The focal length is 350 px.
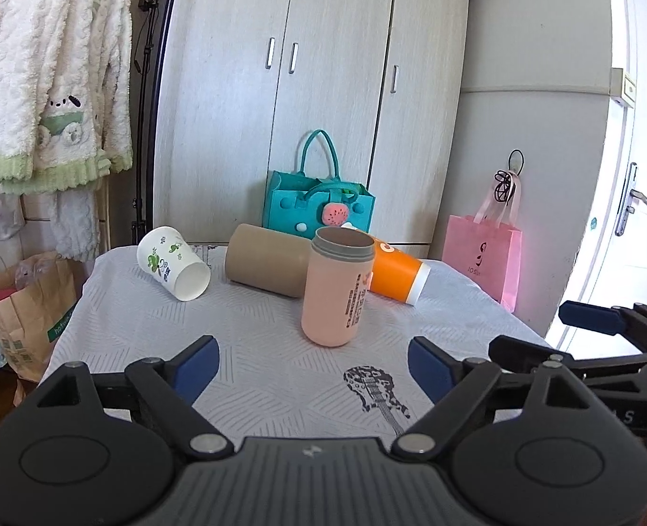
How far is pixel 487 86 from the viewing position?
42.31 inches

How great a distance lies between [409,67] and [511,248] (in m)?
0.698

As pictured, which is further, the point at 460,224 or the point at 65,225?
the point at 460,224

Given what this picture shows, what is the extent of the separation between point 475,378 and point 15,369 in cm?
116.7

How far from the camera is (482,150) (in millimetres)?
1141

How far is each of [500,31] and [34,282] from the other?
171.9 centimetres

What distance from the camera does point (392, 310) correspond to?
45.8cm

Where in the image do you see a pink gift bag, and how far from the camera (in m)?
[482,260], 1.043 m

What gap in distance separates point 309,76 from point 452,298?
806 mm

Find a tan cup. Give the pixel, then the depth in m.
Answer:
(268, 260), 0.420 m

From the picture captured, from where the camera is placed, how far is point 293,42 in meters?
0.915

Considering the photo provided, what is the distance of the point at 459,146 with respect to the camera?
1.263 m

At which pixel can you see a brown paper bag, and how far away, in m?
(28, 307), 0.719 m

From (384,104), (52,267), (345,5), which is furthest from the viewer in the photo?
(384,104)

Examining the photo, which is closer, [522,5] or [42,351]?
[42,351]

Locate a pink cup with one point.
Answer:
[337,288]

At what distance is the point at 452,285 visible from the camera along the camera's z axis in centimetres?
57.5

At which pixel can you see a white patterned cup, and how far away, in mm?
[172, 264], 374 mm

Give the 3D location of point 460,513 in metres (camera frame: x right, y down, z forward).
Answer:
(0.022, 0.039, 0.042)

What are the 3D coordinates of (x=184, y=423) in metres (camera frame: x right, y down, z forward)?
(-0.029, 0.034, 0.066)

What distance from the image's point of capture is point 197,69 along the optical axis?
2.788 feet

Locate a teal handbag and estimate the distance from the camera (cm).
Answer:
[319,205], 93.0 cm

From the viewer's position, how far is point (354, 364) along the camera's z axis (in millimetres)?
338
